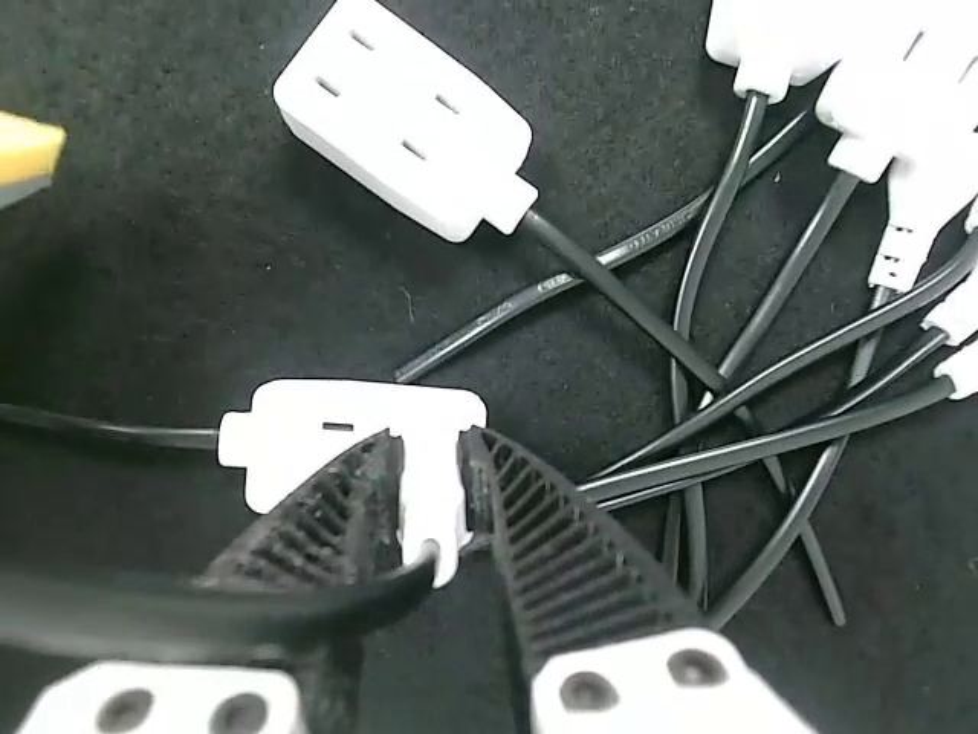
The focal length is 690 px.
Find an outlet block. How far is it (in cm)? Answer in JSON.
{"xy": [405, 138], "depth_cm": 14.5}
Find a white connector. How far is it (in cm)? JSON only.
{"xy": [352, 428], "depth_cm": 14.6}
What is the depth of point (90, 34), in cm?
16.0
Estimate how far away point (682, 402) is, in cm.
16.9
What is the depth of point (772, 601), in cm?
17.5
